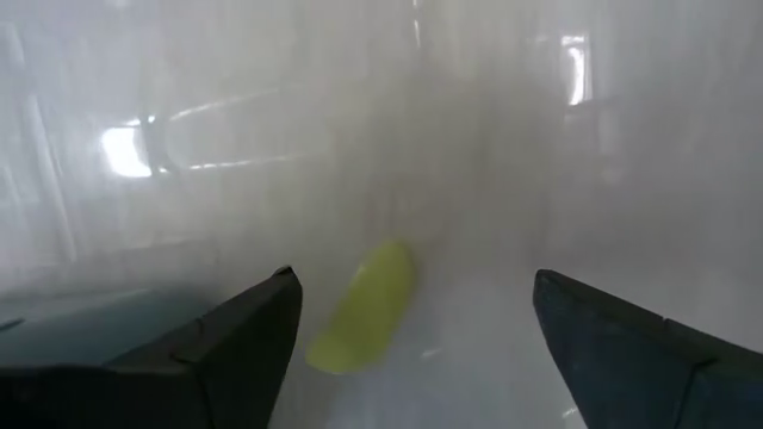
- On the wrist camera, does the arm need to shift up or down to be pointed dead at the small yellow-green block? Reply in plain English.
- Down from the camera's view.
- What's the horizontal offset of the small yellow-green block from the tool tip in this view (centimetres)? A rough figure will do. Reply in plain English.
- Close to 2 cm left.
